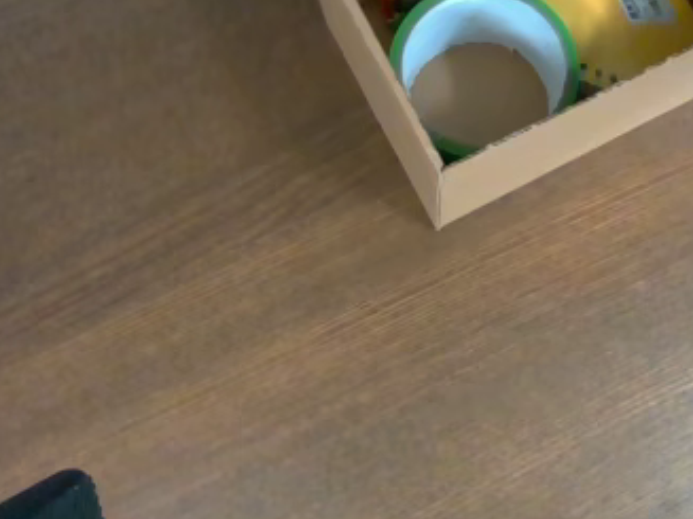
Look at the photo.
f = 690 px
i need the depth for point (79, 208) 385 millimetres
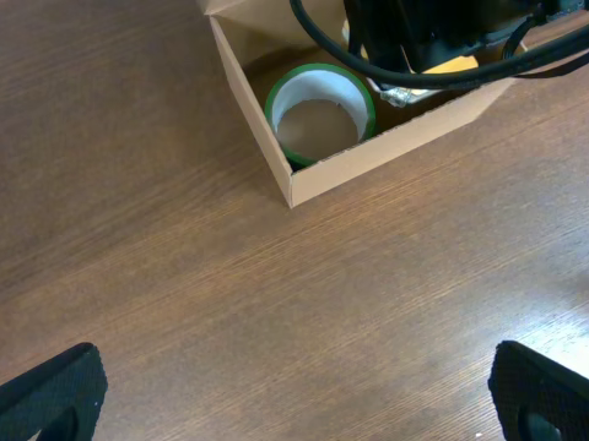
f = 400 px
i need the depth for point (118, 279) 352 millimetres
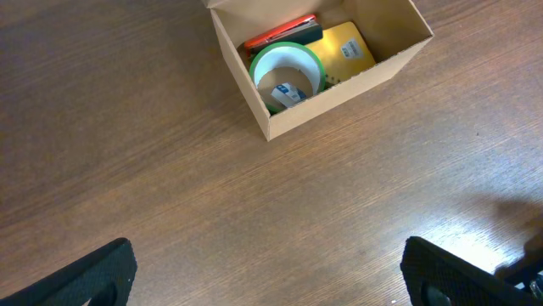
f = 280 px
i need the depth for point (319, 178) 355 millimetres
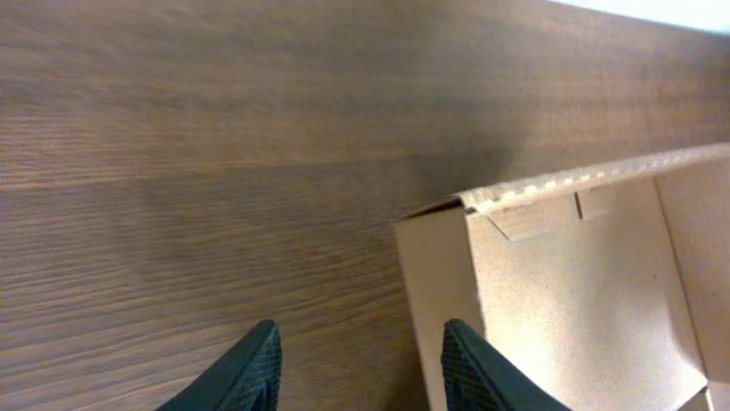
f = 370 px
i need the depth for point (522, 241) 169 millimetres
